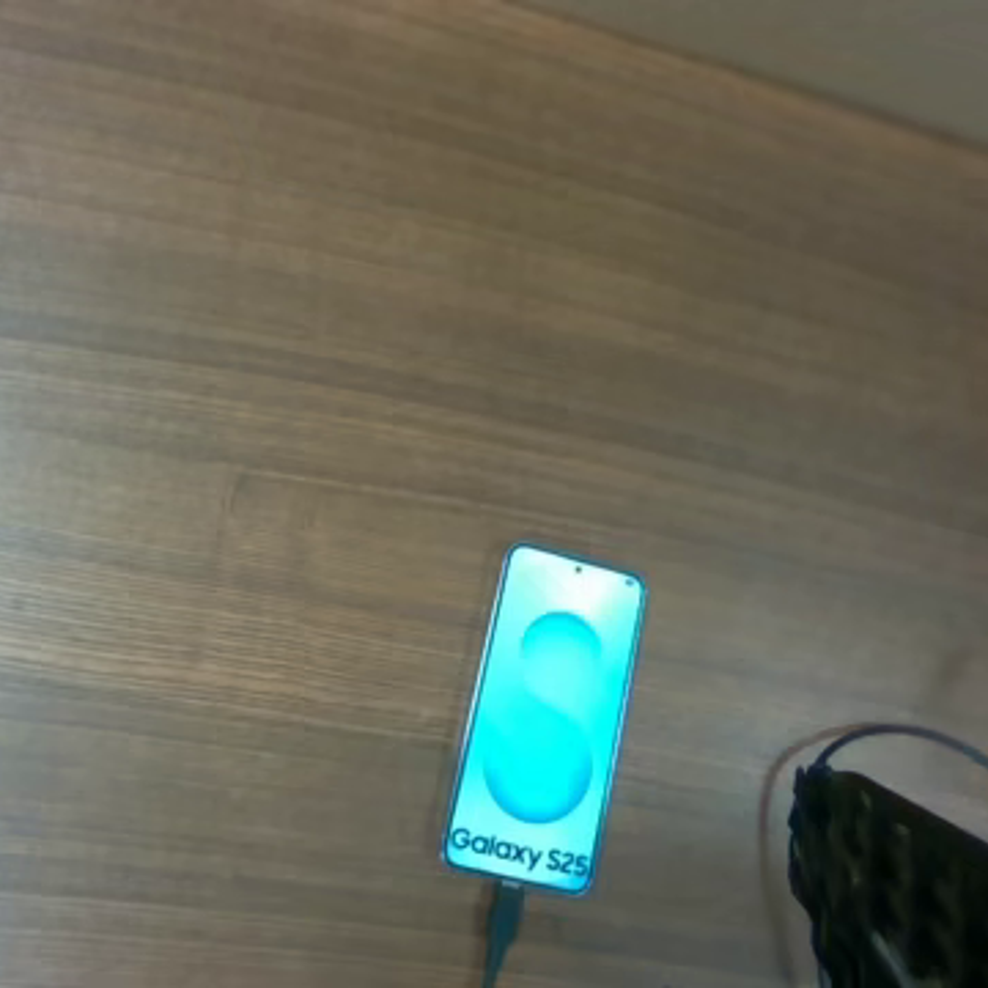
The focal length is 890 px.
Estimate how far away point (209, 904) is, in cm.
36.7
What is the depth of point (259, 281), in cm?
42.3
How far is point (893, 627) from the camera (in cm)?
45.7
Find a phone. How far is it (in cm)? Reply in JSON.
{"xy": [566, 616], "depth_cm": 41.4}
